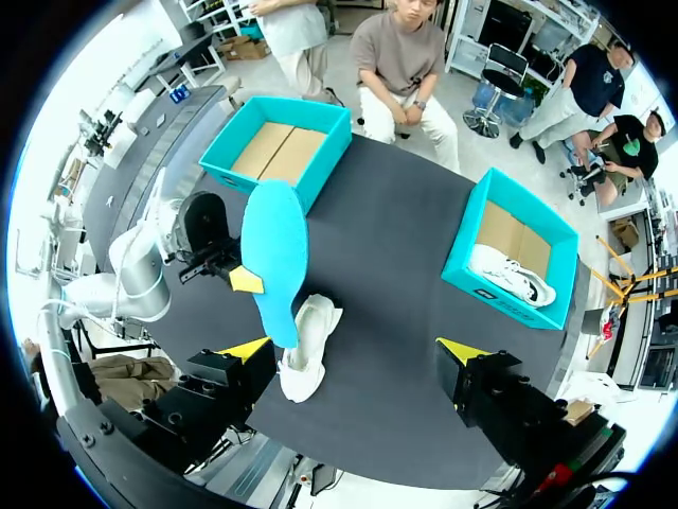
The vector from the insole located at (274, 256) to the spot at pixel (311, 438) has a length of 585mm.
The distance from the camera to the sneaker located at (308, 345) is 444mm.
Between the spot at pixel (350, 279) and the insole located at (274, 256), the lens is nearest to the insole located at (274, 256).
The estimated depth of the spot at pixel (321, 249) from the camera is 579mm.
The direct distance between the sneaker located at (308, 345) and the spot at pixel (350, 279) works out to 197mm.
